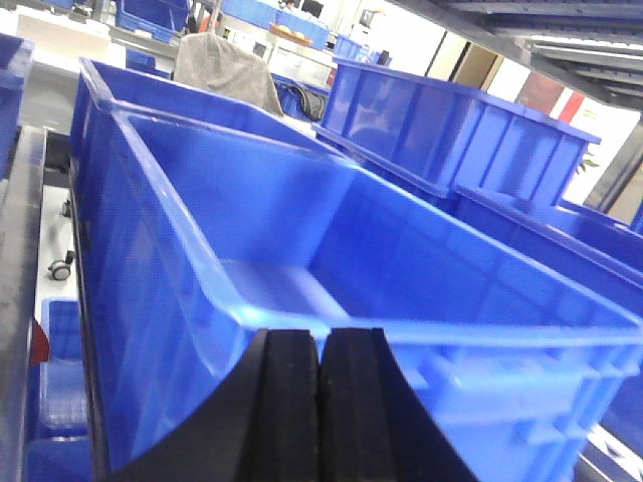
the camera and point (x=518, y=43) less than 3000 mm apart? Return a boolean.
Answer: true
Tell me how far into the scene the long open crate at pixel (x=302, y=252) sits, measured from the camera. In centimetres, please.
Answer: Around 70.5 cm.
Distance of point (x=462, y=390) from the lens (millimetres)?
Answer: Roughly 226 mm from the viewpoint.
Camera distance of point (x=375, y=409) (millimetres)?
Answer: It's 83 mm away.
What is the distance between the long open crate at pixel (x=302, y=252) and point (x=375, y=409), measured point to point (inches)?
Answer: 24.5 in
